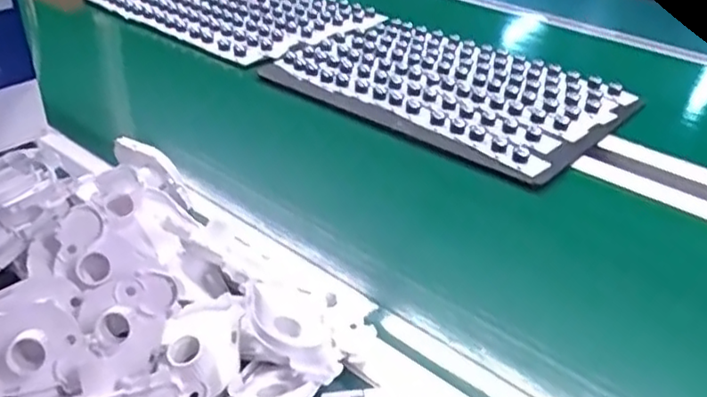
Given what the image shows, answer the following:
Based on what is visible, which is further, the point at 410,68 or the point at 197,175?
the point at 197,175

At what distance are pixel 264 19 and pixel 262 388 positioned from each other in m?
0.788

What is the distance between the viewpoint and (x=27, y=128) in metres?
0.742

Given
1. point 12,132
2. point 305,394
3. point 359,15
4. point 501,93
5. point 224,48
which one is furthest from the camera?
point 359,15

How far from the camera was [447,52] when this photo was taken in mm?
1058

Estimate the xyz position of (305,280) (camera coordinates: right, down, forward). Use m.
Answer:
(-0.041, 0.071, 0.572)

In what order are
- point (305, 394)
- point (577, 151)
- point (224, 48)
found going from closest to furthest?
point (305, 394) → point (577, 151) → point (224, 48)

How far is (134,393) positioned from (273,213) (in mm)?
692

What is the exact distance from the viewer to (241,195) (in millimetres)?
1152

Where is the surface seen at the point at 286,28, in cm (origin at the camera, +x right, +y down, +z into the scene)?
(-11.2, -28.3, 110.5)

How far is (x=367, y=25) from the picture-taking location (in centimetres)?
116.0

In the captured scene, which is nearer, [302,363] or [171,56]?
[302,363]

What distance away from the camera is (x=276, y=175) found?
3.649 ft

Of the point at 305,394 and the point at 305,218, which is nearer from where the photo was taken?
the point at 305,394

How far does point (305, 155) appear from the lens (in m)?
1.036

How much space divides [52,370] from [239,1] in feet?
2.894

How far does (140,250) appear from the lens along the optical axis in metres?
0.567

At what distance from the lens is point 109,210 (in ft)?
1.963

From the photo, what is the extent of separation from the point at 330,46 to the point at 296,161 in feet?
0.629

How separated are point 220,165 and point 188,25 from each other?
0.797ft

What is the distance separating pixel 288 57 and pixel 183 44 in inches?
8.21

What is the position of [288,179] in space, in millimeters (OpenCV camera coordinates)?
(-106, -32, 1097)

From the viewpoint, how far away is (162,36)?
1088 millimetres
